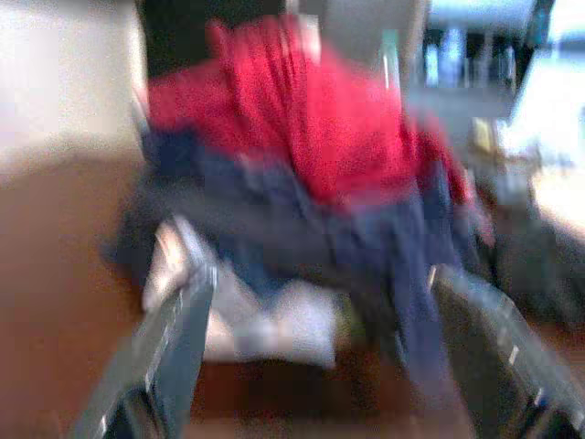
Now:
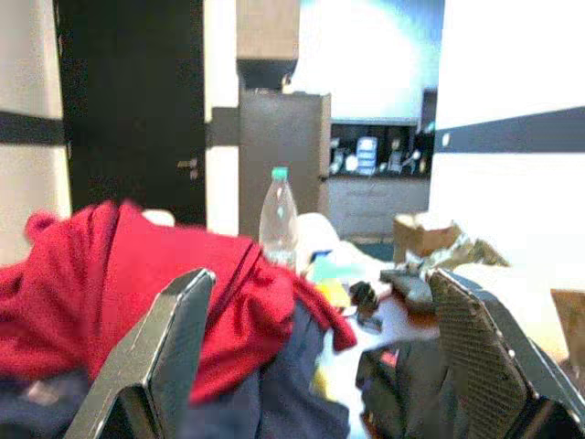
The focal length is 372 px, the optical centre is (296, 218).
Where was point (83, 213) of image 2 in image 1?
[271, 41]
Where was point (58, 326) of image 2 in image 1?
[265, 128]
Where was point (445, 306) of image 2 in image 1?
on the gripper
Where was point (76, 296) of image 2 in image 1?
[278, 106]
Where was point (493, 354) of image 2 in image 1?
on the gripper
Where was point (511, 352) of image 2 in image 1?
on the gripper
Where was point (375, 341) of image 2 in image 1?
hidden
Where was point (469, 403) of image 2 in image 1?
on the gripper
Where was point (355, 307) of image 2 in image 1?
hidden
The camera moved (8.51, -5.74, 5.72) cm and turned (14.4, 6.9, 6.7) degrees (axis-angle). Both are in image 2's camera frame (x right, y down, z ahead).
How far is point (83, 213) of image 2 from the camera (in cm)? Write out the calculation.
In image 1: (271, 41)
Lens distortion: small
Without the rotation = (271, 41) rotated by (-14.4, -6.9, -6.7) degrees = (215, 150)
Shift in x = 215 - 83 = 132 px
Pixels from centre = 215 - 296 = -81 px
Depth = (focal length * move right - pixels from centre * move ahead) / shift = (372 * 8.51 - (-81) * 5.72) / 132 = (3165.72 - (-463.32)) / 132 = 3629.04 / 132 = 27.5 cm
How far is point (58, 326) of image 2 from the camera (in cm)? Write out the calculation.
In image 1: (265, 128)
Lens distortion: small
Without the rotation = (265, 128) rotated by (-14.4, -6.9, -6.7) degrees = (216, 229)
Shift in x = 216 - 58 = 158 px
Pixels from centre = 216 - 296 = -80 px
Depth = (focal length * move right - pixels from centre * move ahead) / shift = (372 * 8.51 - (-80) * 5.72) / 158 = (3165.72 - (-457.6)) / 158 = 3623.32 / 158 = 22.9 cm
